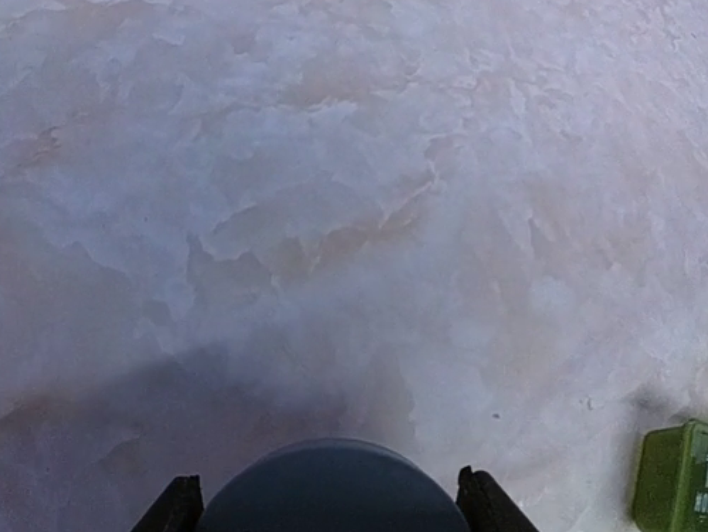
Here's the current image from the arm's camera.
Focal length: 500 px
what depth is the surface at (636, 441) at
0.149 m

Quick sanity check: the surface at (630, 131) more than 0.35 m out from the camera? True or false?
false

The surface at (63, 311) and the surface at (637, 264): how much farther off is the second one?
0.065 m

